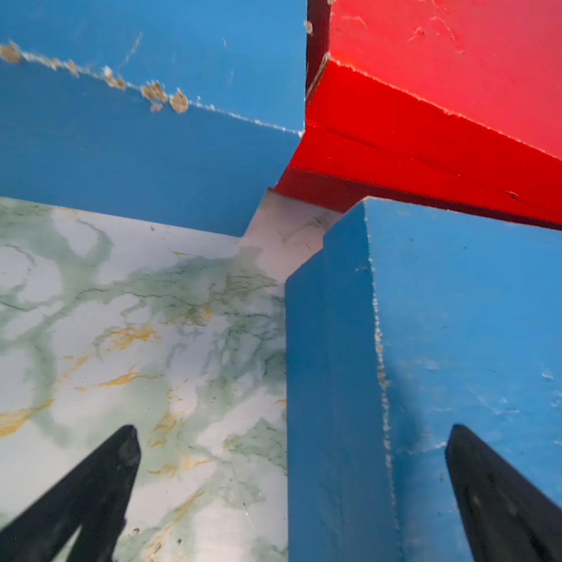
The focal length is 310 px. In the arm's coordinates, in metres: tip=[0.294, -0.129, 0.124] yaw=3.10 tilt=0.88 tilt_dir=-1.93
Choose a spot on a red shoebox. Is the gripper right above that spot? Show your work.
Red shoebox: at (498, 108)
Where the gripper would land: (221, 415)
Gap right in the image ≈ 0.123 m
Gap up in the image ≈ 0.154 m
Image right, in the arm's axes = (cos(yaw), sin(yaw)) = (cos(3.10), sin(3.10)) = (-0.999, 0.042)
Image up, in the arm's axes = (-sin(yaw), cos(yaw)) = (-0.042, -0.999)
Move = gap right × image right + gap up × image up = 0.123 × (-0.999, 0.042) + 0.154 × (-0.042, -0.999) = (-0.129, -0.149) m
Target = tip + move = (0.294, -0.129) + (-0.129, -0.149) = (0.165, -0.278) m
Distance to move = √((-0.129)² + (-0.149)²) = 0.197 m
Lined up (within 0.02 m)? 0.197 ≥ 0.02, so no
